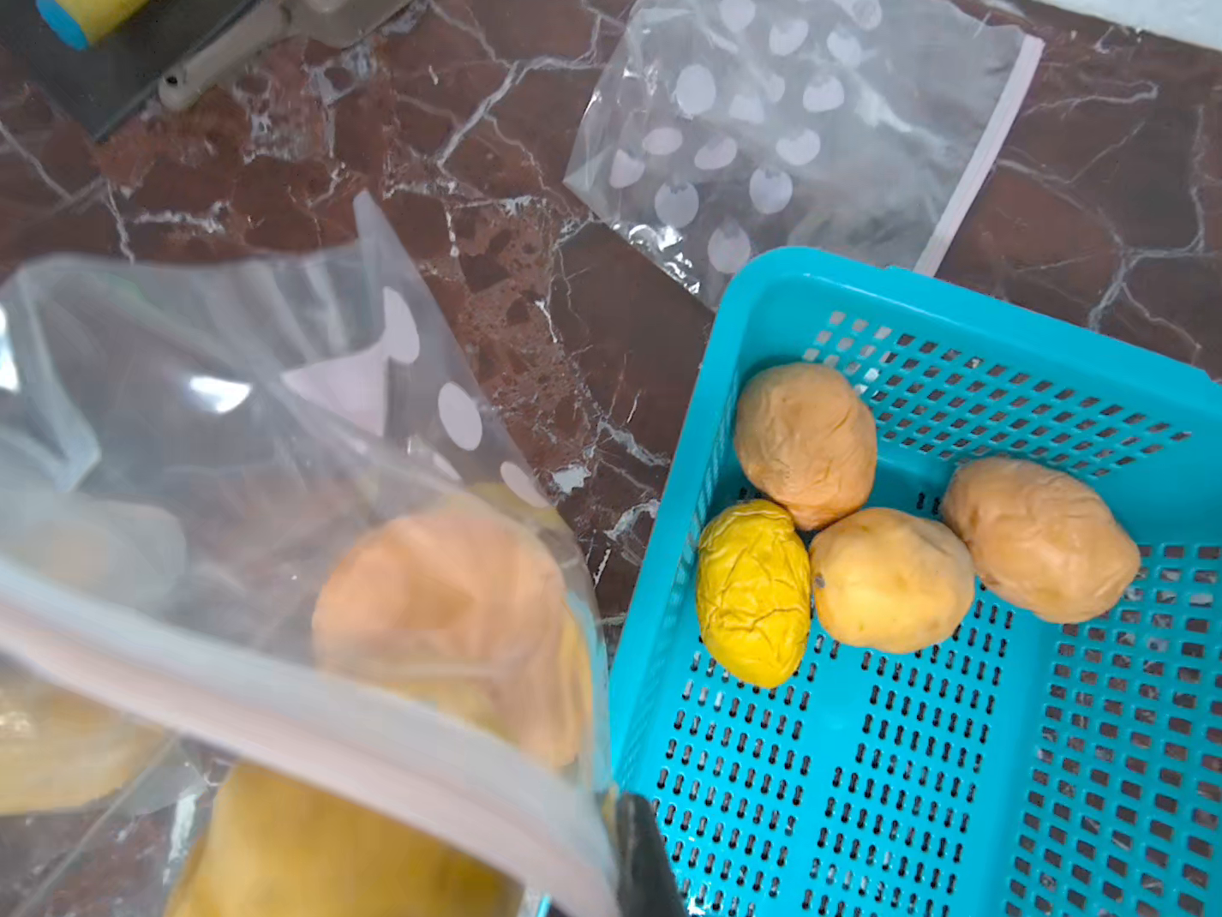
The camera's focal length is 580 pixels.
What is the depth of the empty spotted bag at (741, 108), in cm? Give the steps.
True size ≈ 23.2 cm
Endpoints: (616, 49), (965, 214)
Size in pixels = √((965 - 616)² + (214 - 49)²) = 386 px
Distance from the camera = focal length × true size / size in pixels = 580 × 23.2 / 386 = 34.9 cm
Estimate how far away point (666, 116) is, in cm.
34.8
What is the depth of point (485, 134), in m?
0.362
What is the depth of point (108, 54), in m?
0.359
